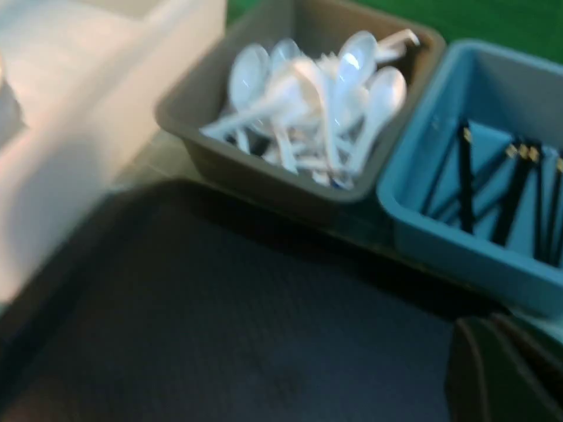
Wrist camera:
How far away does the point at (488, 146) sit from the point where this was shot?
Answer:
64.5 centimetres
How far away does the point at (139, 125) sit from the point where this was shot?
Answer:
58.3 centimetres
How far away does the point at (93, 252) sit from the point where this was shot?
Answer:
51.5 centimetres
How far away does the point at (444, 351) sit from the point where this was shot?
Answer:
47.7 centimetres
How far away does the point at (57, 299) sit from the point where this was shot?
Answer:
48.2 centimetres
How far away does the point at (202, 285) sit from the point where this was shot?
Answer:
51.0 centimetres
